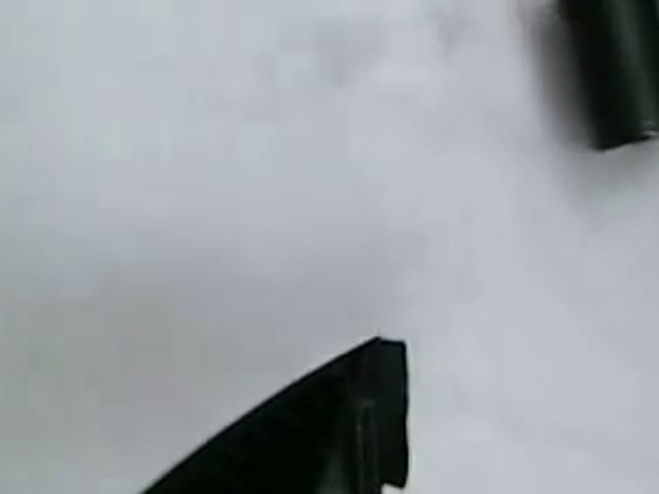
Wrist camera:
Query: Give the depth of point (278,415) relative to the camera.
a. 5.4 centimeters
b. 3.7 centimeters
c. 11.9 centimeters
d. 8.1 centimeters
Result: c
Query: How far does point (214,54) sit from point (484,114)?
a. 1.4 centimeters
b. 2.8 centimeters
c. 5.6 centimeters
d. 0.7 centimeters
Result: c
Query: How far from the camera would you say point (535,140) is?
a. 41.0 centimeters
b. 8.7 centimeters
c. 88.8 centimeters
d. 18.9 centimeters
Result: d
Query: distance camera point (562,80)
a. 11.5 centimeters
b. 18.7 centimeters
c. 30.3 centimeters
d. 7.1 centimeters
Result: b
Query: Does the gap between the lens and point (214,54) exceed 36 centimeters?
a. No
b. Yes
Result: a
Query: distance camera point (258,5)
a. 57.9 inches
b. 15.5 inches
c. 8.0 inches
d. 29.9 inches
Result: c
